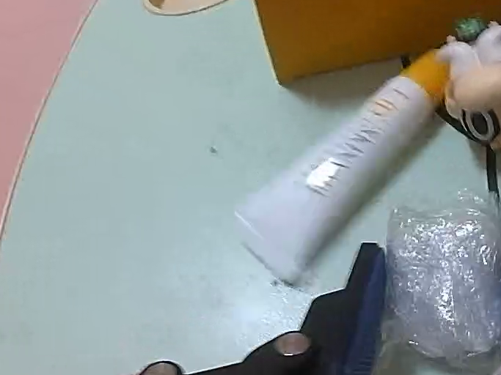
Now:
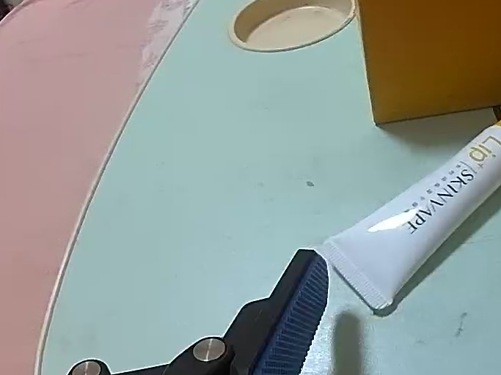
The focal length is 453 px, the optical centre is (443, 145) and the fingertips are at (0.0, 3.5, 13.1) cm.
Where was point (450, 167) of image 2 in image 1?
[352, 125]
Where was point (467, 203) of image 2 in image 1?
[373, 162]
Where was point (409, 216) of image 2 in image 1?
[310, 180]
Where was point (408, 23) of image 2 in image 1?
out of view
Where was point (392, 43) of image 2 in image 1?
out of view
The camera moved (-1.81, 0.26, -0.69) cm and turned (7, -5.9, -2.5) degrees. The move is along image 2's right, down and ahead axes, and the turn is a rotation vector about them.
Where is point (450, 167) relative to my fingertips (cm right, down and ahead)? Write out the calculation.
Match in image 1: (352, 125)
Lens distortion: small
Corrected for the turn = (352, 125) rotated by (-7, 5.9, 2.5) degrees = (399, 177)
Parallax in x = 399 − 450 = -51 px
Pixels from centre = 399 − 443 = -44 px
Depth = (focal length × move right − pixels from centre × move ahead) ÷ parallax = (453 × (-1.81) − (-44) × (-0.69)) ÷ (-51) = (-819.93 − 30.36) ÷ (-51) = -850.29 ÷ (-51) = 16.7 cm
Right of the camera = (x − centre x) × depth ÷ focal length = (450 − 443) × 16.7 ÷ 453 = 0.3 cm
Down from the camera = (y − centre y) × depth ÷ focal length = (167 − 145) × 16.7 ÷ 453 = 0.8 cm
From the fingertips = (right, down, depth) − fingertips = (0.3, 0.8, 16.7) − (0.0, 3.5, 13.1) = (0.3, -2.7, 3.6) cm
Would the fingertips close on that exact spot? no
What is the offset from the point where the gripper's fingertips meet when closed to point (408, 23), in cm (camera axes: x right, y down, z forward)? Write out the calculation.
Match in image 1: out of view, so can't triangulate
Depth ≈ 15.3 cm
Right of the camera ≈ -1.2 cm
Down from the camera ≈ -4.3 cm
From the fingertips = (right, down, depth) − fingertips = (-1.2, -4.3, 15.3) − (0.0, 3.5, 13.1) = (-1.2, -7.8, 2.2) cm
Would the fingertips close on that exact spot? no
